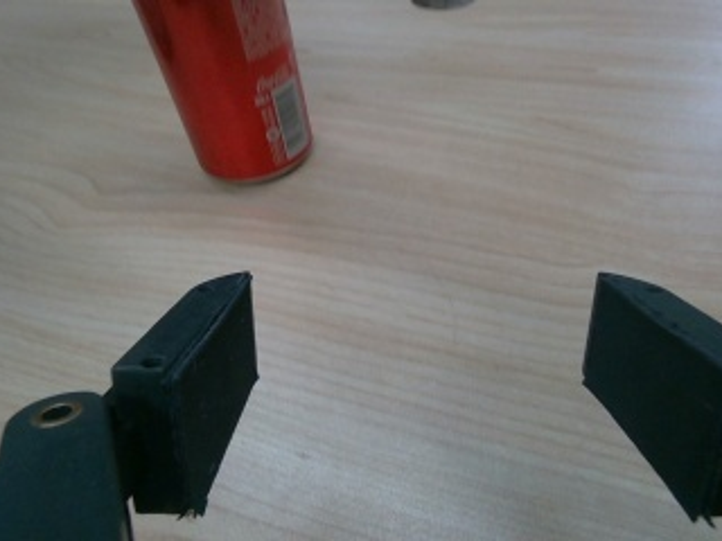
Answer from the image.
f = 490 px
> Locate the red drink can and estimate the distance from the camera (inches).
(229,84), 7.6 inches
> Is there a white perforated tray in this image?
No
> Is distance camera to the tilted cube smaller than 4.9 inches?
Not in this picture
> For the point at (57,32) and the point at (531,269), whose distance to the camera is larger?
point at (57,32)
